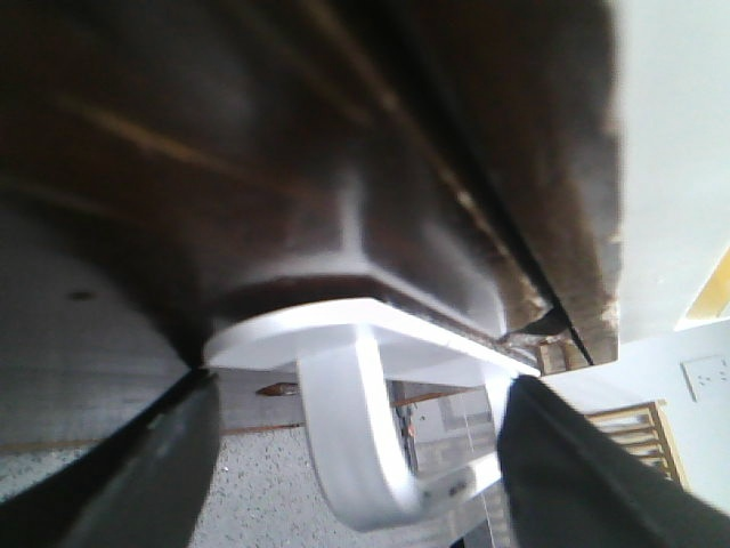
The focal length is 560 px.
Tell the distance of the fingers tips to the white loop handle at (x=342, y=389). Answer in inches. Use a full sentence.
From the fingertips, the distance to the white loop handle at (x=342, y=389) comes to 0.8 inches.
